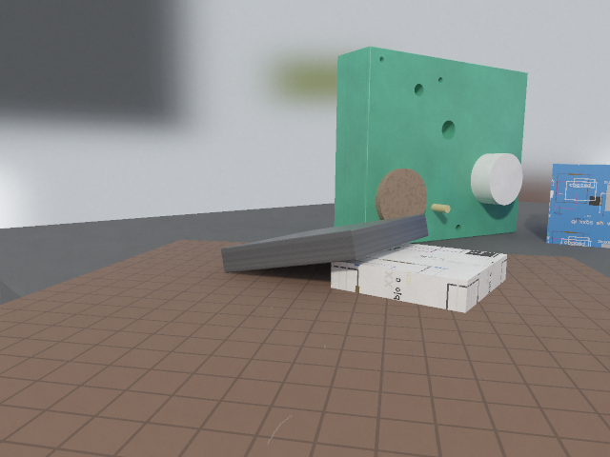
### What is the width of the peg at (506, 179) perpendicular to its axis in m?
0.049 meters.

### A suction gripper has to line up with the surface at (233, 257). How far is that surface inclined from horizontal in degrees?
90 deg.

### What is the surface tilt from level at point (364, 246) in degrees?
78 deg.

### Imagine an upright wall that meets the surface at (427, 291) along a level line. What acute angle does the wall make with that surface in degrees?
0 deg.

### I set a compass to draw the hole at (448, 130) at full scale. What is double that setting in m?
0.018 meters.

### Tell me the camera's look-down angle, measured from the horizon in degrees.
8 deg.

